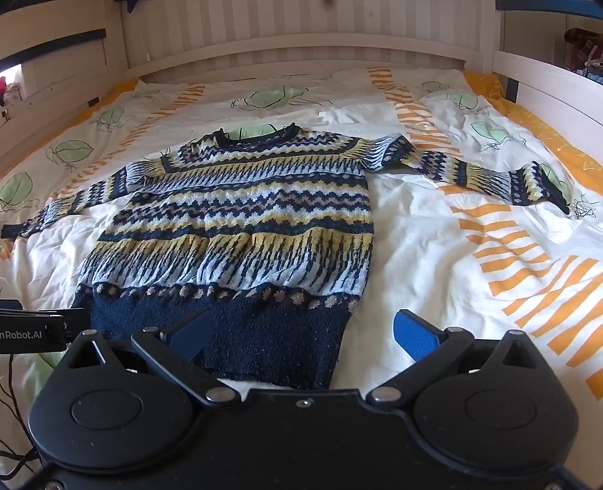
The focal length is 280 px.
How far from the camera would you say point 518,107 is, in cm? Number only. 72.0
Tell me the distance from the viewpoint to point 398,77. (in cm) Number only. 96.4
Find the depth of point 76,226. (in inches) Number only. 15.3
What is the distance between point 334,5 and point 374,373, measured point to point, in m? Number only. 1.418
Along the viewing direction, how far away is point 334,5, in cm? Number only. 93.6
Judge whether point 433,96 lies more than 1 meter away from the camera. No
